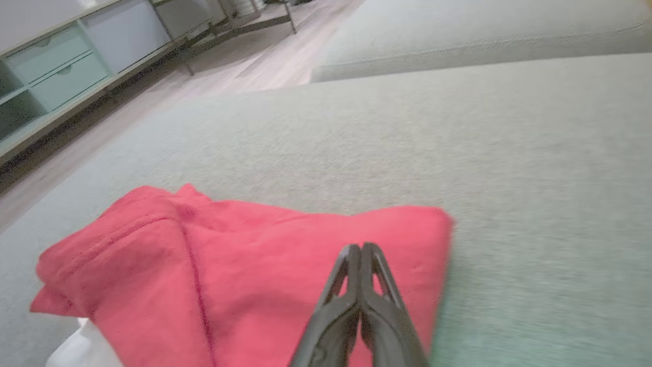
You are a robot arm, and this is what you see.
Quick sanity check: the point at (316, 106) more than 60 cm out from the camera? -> Nope
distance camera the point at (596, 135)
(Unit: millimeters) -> It's 196 mm away.
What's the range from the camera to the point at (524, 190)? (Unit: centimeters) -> Looks like 18.0 cm.
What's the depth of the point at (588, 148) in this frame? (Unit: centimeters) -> It's about 18.9 cm away.
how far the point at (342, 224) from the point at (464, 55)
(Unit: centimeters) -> ~44.9 cm
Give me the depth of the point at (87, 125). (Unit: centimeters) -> Estimated at 212.8 cm.
